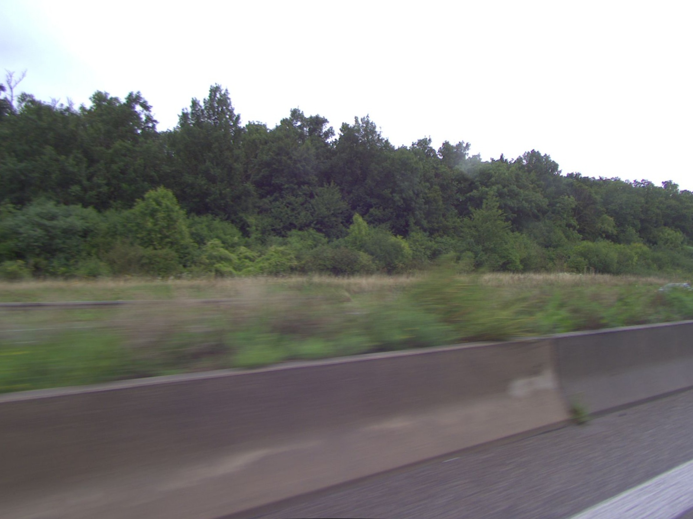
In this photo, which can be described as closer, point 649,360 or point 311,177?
point 649,360

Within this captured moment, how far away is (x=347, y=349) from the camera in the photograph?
3.40 meters

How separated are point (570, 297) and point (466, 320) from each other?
6.48 ft

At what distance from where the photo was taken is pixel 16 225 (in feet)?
85.2

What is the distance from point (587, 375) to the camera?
4.70 m

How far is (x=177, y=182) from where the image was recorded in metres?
40.7

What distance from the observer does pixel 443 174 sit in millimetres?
56651

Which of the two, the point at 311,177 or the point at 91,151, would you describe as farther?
the point at 311,177

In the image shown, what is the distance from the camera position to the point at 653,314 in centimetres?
603

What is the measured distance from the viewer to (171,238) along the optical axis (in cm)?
2990

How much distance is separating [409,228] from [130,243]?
29.3 m

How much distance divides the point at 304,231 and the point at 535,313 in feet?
111

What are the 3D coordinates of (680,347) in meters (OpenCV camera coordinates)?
(4.58, 1.16, 5.96)

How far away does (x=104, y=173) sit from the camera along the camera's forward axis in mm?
34790

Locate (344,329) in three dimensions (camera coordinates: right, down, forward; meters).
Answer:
(-0.02, 0.60, 3.81)

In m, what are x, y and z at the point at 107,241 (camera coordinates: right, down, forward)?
(-16.75, -1.23, 29.51)

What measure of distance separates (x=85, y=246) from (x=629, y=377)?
3086 cm

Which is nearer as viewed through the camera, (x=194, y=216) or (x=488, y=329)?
(x=488, y=329)

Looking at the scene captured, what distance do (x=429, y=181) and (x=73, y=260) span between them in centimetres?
4158

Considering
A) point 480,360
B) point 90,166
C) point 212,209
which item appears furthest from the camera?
point 212,209

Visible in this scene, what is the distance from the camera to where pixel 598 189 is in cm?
7973

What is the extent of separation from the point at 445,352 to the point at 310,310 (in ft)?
4.15

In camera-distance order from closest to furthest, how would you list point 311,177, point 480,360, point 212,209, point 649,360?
point 480,360 → point 649,360 → point 212,209 → point 311,177
